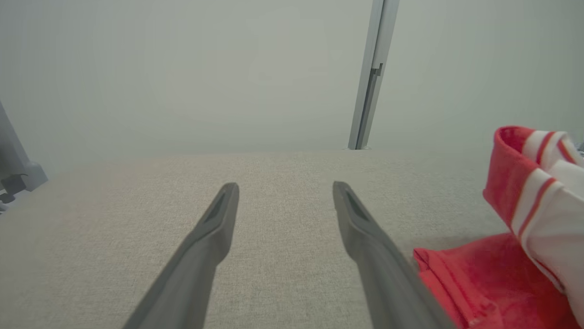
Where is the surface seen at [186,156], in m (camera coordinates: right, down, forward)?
(-0.190, -0.014, 0.423)

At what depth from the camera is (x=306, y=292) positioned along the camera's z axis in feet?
0.636

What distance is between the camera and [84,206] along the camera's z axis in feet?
0.948

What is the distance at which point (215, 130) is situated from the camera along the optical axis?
0.658 m

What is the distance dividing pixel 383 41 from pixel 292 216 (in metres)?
0.602

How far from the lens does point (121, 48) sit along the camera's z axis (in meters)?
0.521

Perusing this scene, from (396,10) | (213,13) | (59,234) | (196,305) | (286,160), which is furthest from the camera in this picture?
(396,10)

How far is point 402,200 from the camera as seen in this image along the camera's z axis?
305mm

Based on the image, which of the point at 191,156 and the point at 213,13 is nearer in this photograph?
the point at 191,156

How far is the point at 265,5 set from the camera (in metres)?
0.551

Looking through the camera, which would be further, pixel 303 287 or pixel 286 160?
pixel 286 160

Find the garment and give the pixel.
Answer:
(526, 239)

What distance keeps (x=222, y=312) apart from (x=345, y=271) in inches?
4.32

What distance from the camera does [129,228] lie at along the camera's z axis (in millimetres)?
252

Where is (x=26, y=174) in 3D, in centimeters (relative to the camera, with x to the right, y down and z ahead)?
(-72.3, 2.6, 59.9)

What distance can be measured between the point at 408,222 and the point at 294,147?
48.9 centimetres

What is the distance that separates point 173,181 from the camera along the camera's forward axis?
34.1cm

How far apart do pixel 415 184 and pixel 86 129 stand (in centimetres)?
75.2
